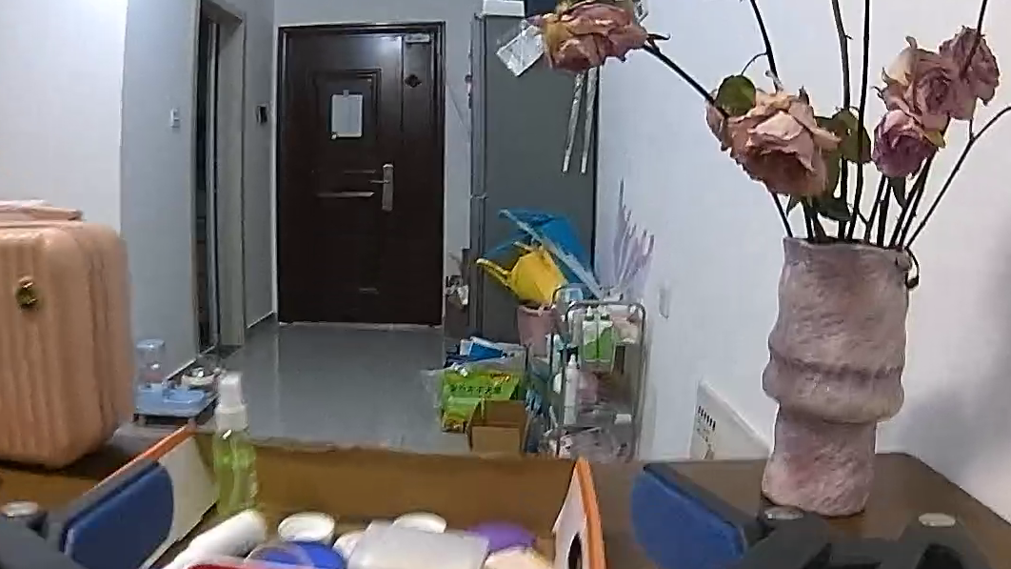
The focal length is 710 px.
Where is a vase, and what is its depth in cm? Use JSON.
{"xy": [843, 298], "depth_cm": 49.7}
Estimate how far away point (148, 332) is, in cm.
313.3
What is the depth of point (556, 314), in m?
2.35
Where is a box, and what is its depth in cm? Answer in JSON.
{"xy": [500, 423], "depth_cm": 231.7}
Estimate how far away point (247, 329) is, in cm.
457.2
